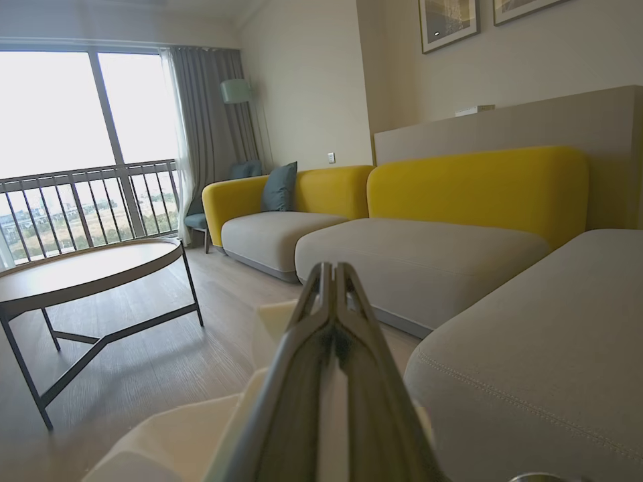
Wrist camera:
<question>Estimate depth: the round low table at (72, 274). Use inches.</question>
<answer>45.9 in</answer>
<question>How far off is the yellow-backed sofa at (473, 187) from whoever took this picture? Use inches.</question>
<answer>55.6 in</answer>
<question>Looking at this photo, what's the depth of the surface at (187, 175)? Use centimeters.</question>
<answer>330.4 cm</answer>
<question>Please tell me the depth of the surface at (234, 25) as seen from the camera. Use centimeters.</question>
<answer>324.1 cm</answer>
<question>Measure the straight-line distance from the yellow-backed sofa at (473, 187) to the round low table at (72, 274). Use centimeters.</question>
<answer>159.2 cm</answer>
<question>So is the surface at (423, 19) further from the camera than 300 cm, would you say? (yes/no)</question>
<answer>no</answer>
